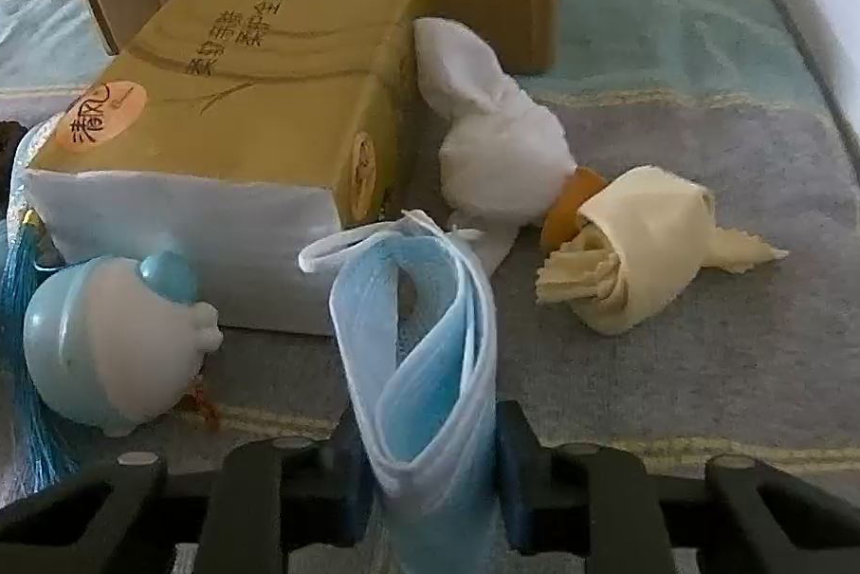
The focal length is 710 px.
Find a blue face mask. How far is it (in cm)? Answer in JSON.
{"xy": [426, 463], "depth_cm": 10.3}
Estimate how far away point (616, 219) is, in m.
0.179
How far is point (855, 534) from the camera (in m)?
0.065
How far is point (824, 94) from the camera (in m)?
0.304
